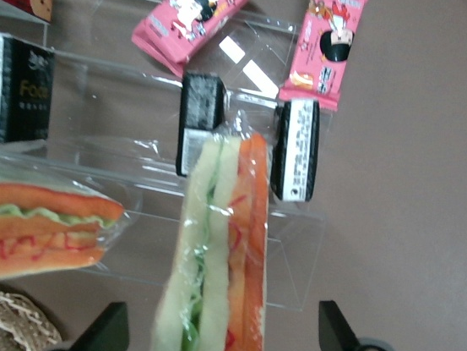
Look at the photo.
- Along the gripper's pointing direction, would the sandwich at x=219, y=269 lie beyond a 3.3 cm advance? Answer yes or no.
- no
